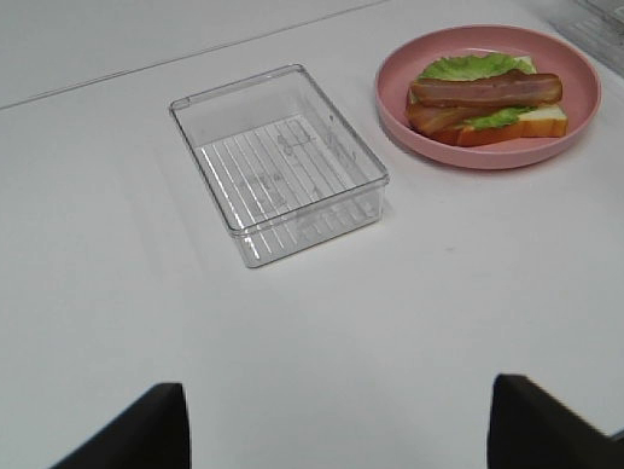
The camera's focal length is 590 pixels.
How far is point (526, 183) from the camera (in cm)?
52.1
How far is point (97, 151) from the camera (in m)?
0.587
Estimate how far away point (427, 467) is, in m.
0.363
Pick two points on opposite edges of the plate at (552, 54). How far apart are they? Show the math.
Actual span ~ 20.5 cm
Opposite edges: (375, 97), (600, 97)
Apparent span = 600 - 375 = 225 px
